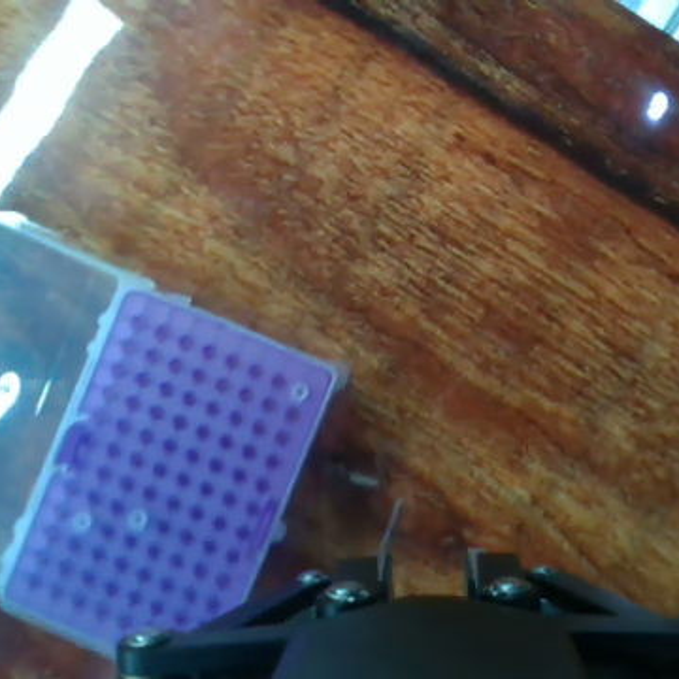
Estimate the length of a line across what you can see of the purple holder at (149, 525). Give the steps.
Actual size ≈ 8.3 cm
Edge pixels: (60, 440), (270, 534)
Apparent size = √((270 − 60)² + (534 − 440)²) = 230 px
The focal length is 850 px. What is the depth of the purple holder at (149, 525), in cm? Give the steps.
Depth = focal length × actual size / apparent size = 850 × 8.3 / 230 = 30.7 cm
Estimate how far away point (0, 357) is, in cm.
35.5
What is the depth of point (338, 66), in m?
0.35
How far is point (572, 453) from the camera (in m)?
0.34
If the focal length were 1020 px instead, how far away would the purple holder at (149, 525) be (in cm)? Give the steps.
Depth = focal length × actual size / apparent size = 1020 × 8.3 / 230 = 36.8 cm
